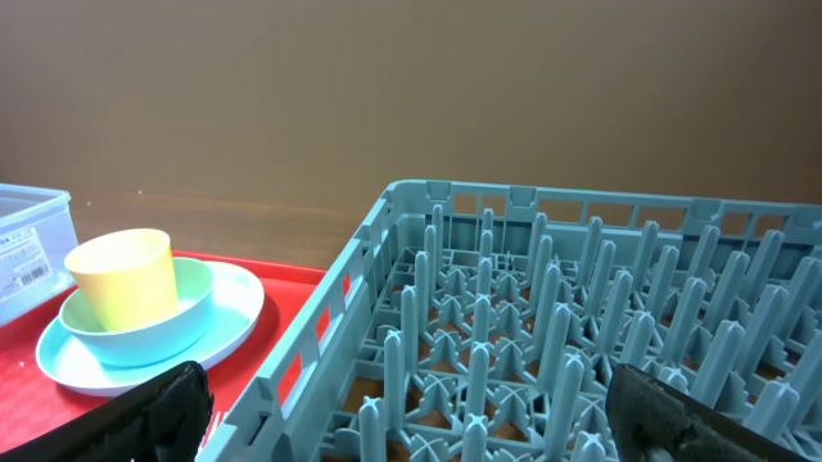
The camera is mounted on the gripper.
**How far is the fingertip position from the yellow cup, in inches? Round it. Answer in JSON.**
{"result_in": 13}

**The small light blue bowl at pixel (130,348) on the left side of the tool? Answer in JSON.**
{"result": true}

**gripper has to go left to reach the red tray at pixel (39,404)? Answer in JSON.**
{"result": true}

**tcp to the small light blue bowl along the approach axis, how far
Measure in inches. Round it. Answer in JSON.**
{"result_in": 7}

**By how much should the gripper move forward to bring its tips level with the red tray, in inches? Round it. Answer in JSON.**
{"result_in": 6}

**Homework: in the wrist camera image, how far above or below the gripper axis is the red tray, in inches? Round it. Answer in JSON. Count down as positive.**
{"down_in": 7}

